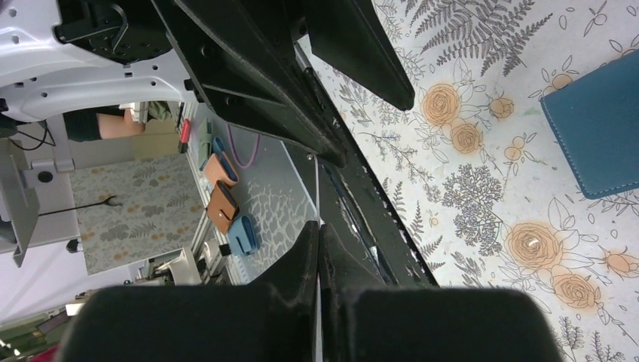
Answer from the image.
### How far off is the spot at pixel (70, 264) from whoever took this picture? No need to be exact.
230 cm

### Estimate how far from the lens the spot at pixel (496, 36) is. No need to be exact.
26 cm

### How far is the spot at pixel (585, 183) from where the picture was taken? No need to be exact.
22 cm

